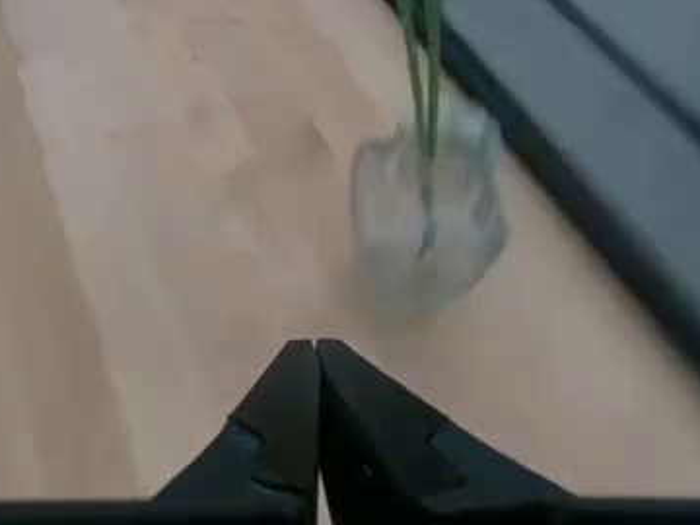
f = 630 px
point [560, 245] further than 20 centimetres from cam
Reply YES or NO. YES
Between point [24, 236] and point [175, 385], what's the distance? 14.7 centimetres
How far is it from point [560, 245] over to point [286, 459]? 38.5 centimetres
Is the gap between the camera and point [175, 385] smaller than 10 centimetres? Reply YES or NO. NO
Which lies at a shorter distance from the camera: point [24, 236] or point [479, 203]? point [479, 203]
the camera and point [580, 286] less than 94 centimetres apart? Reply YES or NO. YES
